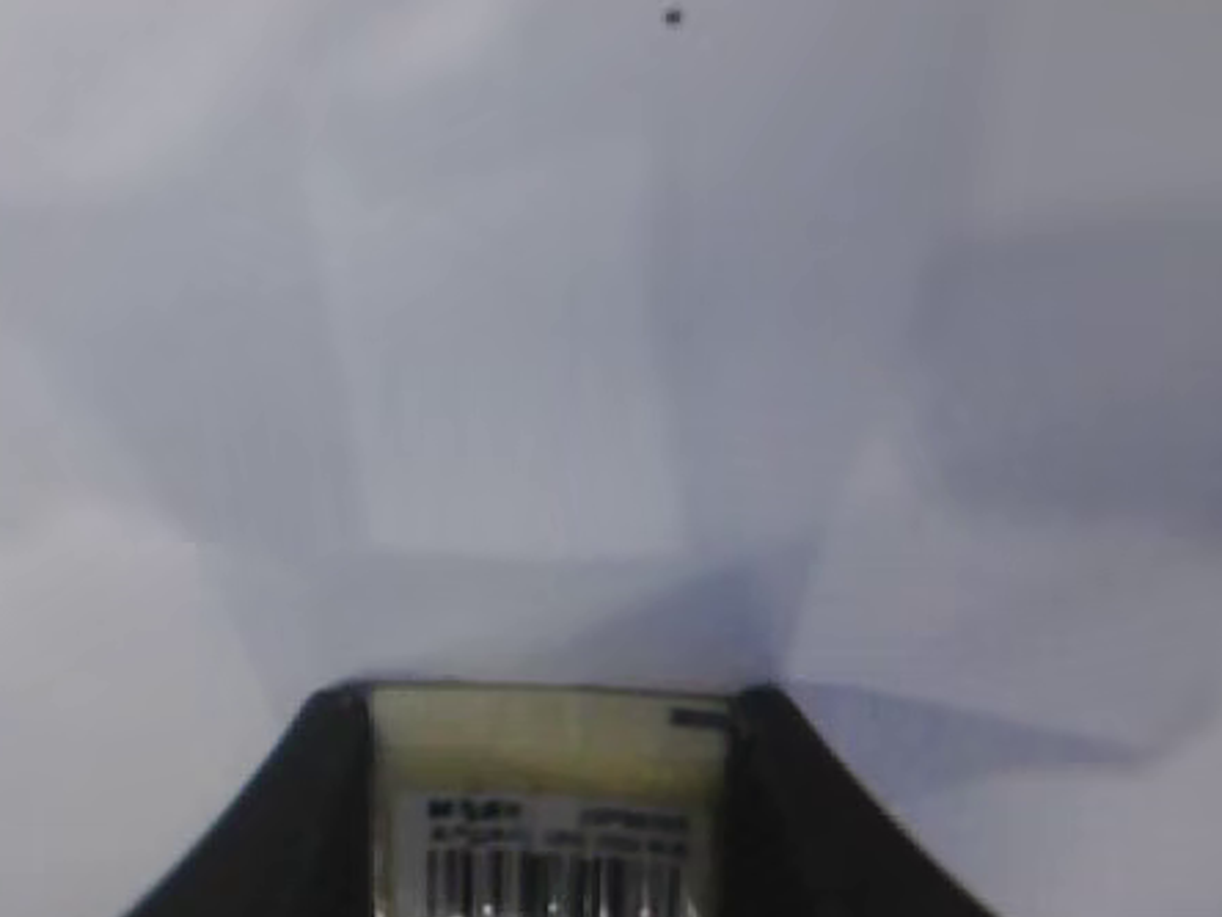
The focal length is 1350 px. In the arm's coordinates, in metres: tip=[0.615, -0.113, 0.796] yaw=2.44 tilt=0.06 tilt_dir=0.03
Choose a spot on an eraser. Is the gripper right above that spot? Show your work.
Eraser: pixel (543, 874)
Where the gripper would land: (539, 728)
Gap right in the picture ~ 0.001 m
Gap up in the picture ~ -0.004 m
Picture right, in the arm's axes = (cos(yaw), sin(yaw)) = (cos(2.44), sin(2.44)) = (-0.764, 0.645)
Picture up, in the arm's axes = (-sin(yaw), cos(yaw)) = (-0.645, -0.764)
Move = gap right * picture right + gap up * picture up = 0.001 * (-0.764, 0.645) + (-0.004) * (-0.645, -0.764) = (0.002, 0.004) m
Target = tip + move = (0.615, -0.113) + (0.002, 0.004) = (0.617, -0.109) m
Length of the move = sqrt(0.002**2 + 0.004**2) = 0.004 m
Lined up (within 0.02 m)? 0.004 < 0.02, so yes
